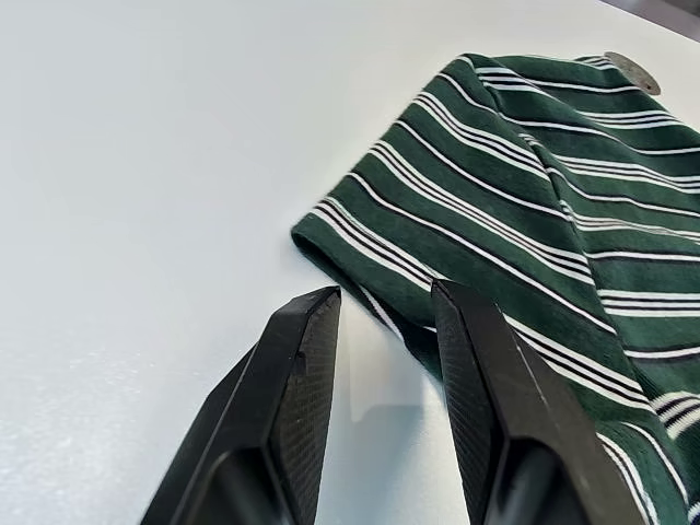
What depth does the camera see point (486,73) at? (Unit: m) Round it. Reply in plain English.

In this image, the depth of point (486,73) is roughly 0.20 m.

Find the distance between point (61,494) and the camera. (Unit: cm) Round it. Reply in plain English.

Looking through the camera, point (61,494) is about 8 cm away.

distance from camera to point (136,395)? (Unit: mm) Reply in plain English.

Along the camera's viewing axis, point (136,395) is 98 mm out.

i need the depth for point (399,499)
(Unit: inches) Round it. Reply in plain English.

The camera is separated from point (399,499) by 4 in.

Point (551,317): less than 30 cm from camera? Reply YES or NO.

YES

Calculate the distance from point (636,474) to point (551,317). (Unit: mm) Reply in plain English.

The vector from point (636,474) to point (551,317) has a length of 52 mm.

